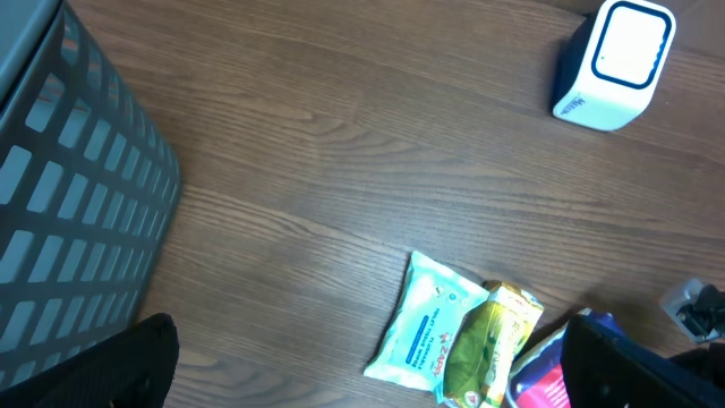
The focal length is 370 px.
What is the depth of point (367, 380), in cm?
37.5
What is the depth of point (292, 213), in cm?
40.4
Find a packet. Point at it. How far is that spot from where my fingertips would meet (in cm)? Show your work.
Where the fingertips would meet: at (361, 335), depth ≈ 9.5 cm
Packet: at (438, 296), depth ≈ 37.3 cm
Forward = object depth - fingertip depth = 37.3 - 9.5 = 27.8 cm
Right of the fingertips ≈ 7.6 cm
Down from the fingertips ≈ 5.8 cm
Distance = √(forward² + right² + down²) = √(27.8² + 7.6² + 5.8²) = 29.4 cm
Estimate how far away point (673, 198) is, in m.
0.45
